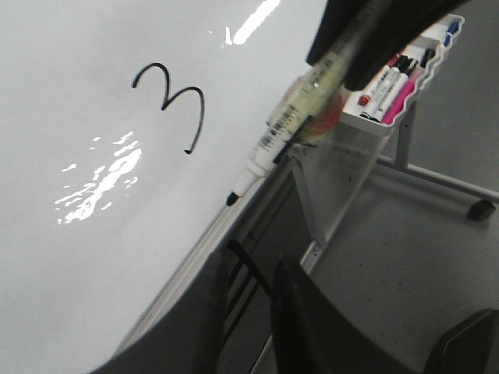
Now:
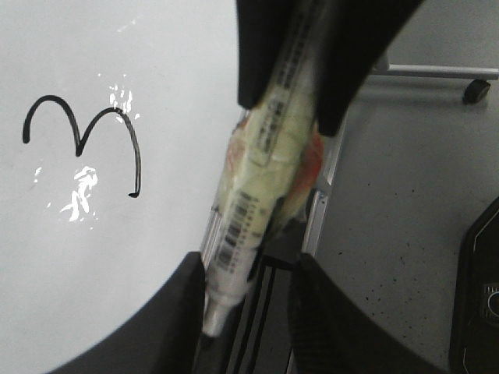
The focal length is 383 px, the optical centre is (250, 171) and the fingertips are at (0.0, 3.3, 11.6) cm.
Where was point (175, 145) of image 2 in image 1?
[228, 129]
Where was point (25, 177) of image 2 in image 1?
[123, 109]
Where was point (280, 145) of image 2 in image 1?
[322, 83]
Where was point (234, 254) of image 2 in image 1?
[272, 140]
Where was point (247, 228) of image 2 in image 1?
[286, 126]
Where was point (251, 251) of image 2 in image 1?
[282, 142]
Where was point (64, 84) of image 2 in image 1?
[171, 60]
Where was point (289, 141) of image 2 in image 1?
[328, 82]
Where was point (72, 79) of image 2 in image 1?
[178, 59]
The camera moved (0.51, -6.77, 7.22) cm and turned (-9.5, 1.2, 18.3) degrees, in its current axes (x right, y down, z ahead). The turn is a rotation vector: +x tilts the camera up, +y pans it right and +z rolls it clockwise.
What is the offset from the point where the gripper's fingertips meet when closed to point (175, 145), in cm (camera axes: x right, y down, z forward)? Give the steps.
In image 1: (228, 129)
Lens distortion: small
Without the rotation = (228, 129) rotated by (9.5, -1.2, -18.3) degrees = (196, 75)
Shift in y = 75 - 145 = -70 px
Pixels from centre = 75 - 171 = -96 px
Depth = (focal length × move down - pixels from centre × move ahead) / shift = (383 × (-6.77) - (-96) × 7.22) / (-70) = (-2592.91 - (-693.12)) / (-70) = -1899.79 / (-70) = 27.1 cm
Right of the camera = (x - centre x) × depth / focal length = (175 - 250) × 27.1 / 383 = -5.3 cm
Down from the camera = (y - centre y) × depth / focal length = (145 - 171) × 27.1 / 383 = -1.8 cm
Offset = (right, down, depth) - fingertips = (-5.3, -1.8, 27.1) - (0.0, 3.3, 11.6) = (-5.3, -5.1, 15.5) cm
If I closed now, would that point be between the fingertips? no
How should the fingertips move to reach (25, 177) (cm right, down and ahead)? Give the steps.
In image 1: (123, 109)
Lens distortion: small
Without the rotation = (123, 109) rotated by (9.5, -1.2, -18.3) degrees = (86, 89)
Shift in y = 89 - 177 = -88 px
Pixels from centre = 89 - 171 = -82 px
Depth = (focal length × move down - pixels from centre × move ahead) / shift = (383 × (-6.77) - (-82) × 7.22) / (-88) = (-2592.91 - (-592.04)) / (-88) = -2000.87 / (-88) = 22.7 cm
Right of the camera ≈ -13.1 cm
Down from the camera ≈ 0.3 cm
Offset = (right, down, depth) - fingertips = (-13.1, 0.3, 22.7) - (0.0, 3.3, 11.6) = (-13.1, -3.0, 11.1) cm
If I closed now, would that point be between the fingertips? no
